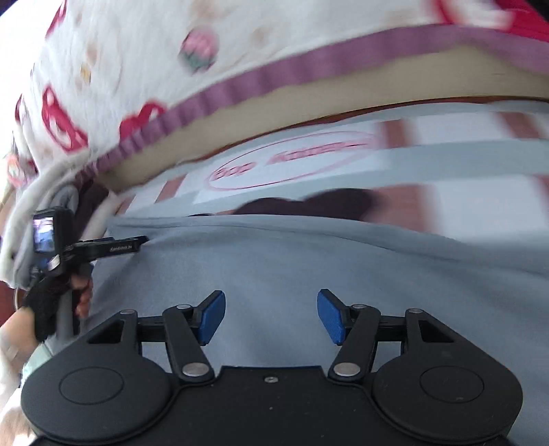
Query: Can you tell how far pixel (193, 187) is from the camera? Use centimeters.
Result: 46.9 cm
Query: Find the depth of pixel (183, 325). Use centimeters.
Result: 7.9 cm
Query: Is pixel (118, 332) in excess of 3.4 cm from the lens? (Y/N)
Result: Y
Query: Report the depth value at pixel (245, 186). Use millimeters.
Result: 389 mm
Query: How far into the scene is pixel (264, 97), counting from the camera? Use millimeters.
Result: 343 mm
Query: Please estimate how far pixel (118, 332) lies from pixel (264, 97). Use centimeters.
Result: 36.4 cm
